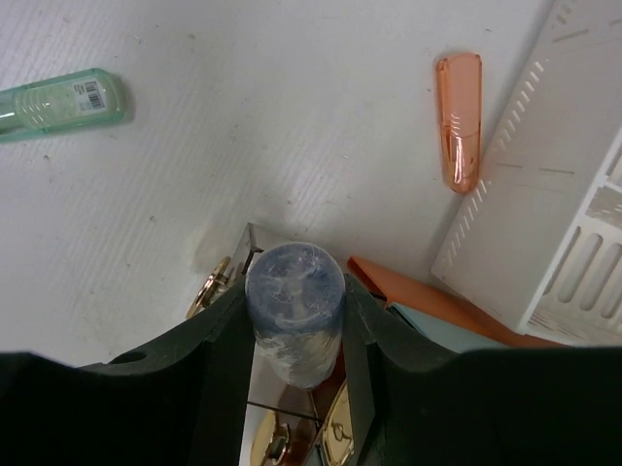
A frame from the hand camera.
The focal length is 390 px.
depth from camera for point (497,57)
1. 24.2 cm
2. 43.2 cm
1.
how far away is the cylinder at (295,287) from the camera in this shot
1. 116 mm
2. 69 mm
1.
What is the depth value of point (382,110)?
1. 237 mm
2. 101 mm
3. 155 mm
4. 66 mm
1.
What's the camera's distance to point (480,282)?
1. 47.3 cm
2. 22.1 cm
2.
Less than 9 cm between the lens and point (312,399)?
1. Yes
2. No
2.
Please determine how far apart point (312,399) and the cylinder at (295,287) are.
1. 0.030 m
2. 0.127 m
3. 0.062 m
2.
